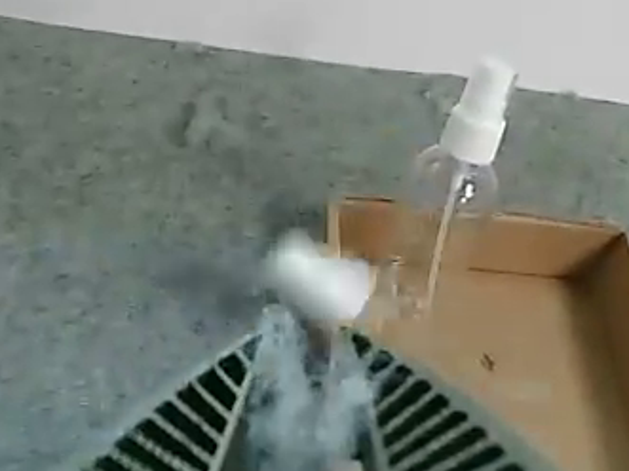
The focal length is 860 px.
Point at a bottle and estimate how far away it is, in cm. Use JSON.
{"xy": [449, 200], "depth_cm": 37.3}
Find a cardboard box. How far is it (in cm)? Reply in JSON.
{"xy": [550, 333], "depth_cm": 42.6}
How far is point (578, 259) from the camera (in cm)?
43.8
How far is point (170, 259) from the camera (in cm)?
42.0
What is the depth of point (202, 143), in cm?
47.5
